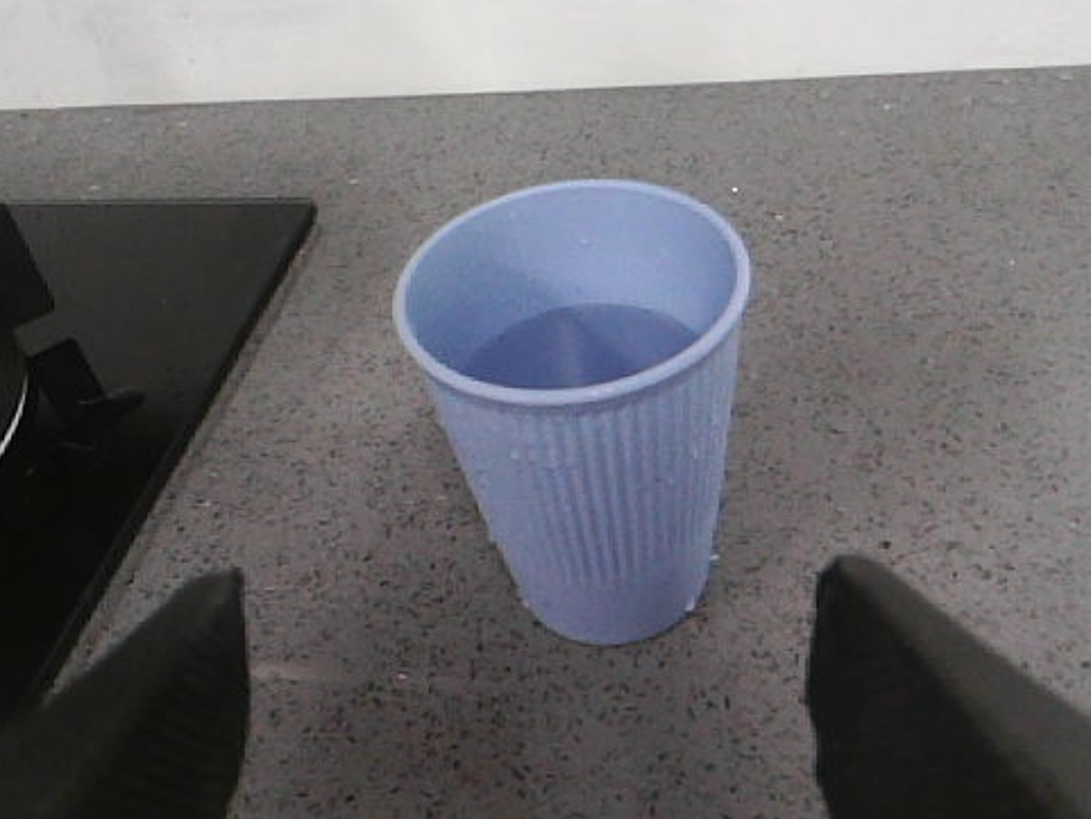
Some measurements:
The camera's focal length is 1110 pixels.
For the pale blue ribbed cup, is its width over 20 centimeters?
no
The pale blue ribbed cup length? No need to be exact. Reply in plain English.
I make the pale blue ribbed cup about 12 centimeters.
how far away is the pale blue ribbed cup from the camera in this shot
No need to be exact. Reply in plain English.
Approximately 30 centimeters.
